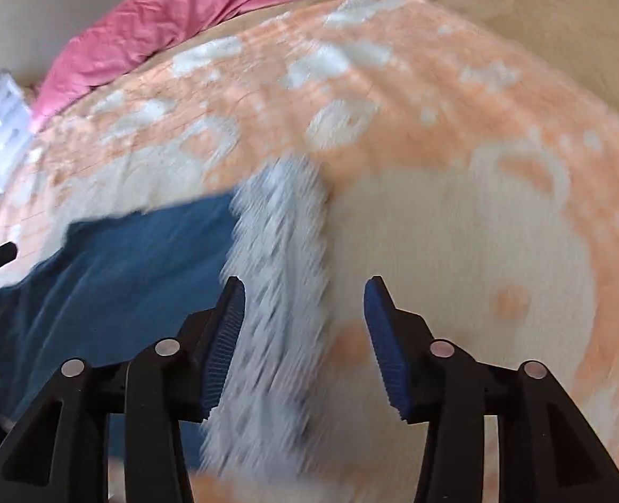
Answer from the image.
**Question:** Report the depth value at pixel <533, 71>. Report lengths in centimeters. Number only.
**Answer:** 23.2

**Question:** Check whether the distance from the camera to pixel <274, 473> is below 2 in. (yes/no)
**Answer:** No.

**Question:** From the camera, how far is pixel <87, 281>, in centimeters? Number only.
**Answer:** 26.2

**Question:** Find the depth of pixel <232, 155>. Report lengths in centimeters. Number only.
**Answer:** 30.7

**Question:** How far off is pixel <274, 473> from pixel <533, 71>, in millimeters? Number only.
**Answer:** 389

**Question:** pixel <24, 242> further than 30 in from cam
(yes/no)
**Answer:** No.

